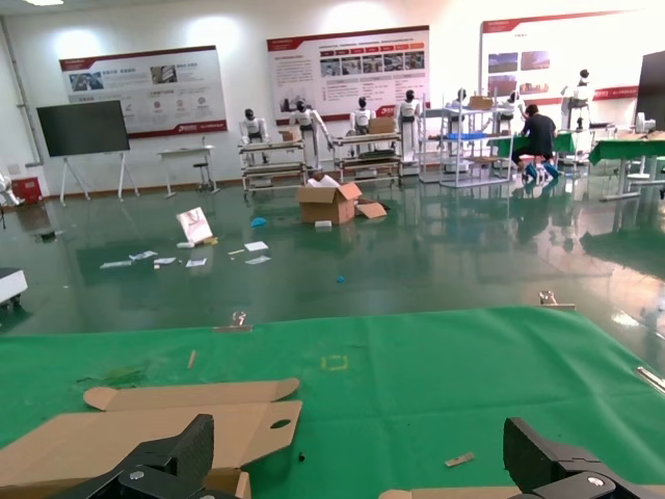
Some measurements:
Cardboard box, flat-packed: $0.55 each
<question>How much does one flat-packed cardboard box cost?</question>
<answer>$0.55</answer>
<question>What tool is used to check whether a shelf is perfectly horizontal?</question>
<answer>A spirit level</answer>
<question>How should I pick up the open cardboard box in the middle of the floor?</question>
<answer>Support it from underneath with both hands so that nothing falls out of the open top.</answer>
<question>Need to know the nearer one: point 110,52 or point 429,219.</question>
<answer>Point 429,219 is nearer.</answer>
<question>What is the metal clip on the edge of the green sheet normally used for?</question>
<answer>Holding the sheet in place</answer>
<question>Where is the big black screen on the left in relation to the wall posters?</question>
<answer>It stands on a stand in front of the left end of the leftmost poster.</answer>
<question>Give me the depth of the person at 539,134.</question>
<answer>Roughly 18.5 feet.</answer>
